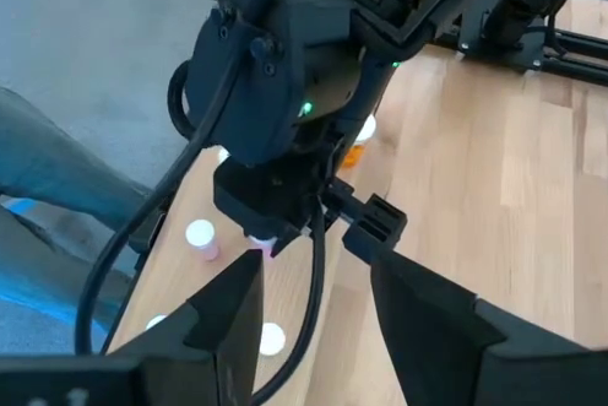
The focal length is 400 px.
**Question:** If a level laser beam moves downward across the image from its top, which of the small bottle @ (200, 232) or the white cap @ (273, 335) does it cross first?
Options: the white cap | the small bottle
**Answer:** the small bottle

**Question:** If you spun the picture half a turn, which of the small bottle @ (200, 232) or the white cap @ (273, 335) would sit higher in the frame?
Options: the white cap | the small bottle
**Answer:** the white cap

